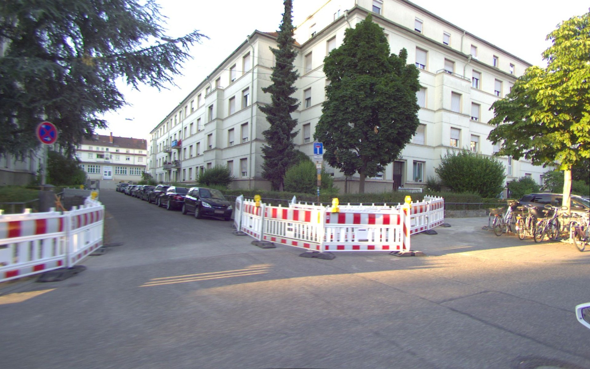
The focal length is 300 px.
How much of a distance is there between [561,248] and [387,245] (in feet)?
17.9

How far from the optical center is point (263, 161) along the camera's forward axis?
67.9 ft

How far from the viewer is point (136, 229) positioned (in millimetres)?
10603

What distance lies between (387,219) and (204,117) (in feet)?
100

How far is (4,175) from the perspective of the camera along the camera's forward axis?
67.7ft

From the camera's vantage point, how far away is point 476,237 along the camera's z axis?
387 inches

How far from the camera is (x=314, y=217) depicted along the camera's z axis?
723 cm

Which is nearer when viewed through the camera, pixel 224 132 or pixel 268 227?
pixel 268 227

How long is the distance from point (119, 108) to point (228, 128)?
12.5m

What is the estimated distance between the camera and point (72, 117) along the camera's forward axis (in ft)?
38.5

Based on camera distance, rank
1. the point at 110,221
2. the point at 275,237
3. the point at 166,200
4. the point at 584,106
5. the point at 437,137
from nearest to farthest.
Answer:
the point at 275,237
the point at 584,106
the point at 110,221
the point at 166,200
the point at 437,137

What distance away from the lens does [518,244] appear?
8.99 m

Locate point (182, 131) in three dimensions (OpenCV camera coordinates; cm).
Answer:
(-1743, -799, 4580)

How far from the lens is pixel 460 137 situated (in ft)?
89.1

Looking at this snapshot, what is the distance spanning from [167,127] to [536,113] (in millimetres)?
55933

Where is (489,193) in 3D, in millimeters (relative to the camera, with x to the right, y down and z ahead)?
(13954, 489, 21969)

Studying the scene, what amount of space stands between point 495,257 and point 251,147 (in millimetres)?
20511

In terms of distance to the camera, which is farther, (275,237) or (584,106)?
(584,106)

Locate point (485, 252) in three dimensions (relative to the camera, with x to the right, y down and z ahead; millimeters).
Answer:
(4992, 1673, 8046)

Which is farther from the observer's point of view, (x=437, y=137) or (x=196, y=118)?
(x=196, y=118)

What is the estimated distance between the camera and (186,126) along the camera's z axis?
43613mm

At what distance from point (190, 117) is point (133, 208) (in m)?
26.1

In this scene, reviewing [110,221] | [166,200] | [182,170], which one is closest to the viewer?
[110,221]
